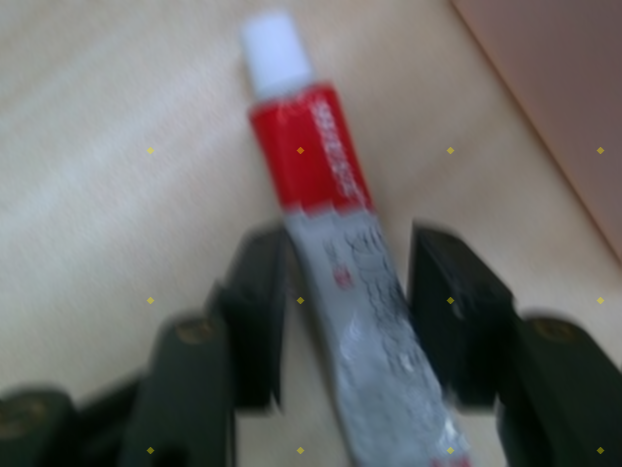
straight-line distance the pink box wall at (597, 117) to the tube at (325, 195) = 68mm
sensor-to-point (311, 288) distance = 104mm
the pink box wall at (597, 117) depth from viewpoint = 99mm
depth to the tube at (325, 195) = 95mm
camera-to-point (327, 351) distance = 107mm
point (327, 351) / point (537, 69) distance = 88mm
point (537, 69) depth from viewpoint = 104mm
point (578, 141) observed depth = 109mm
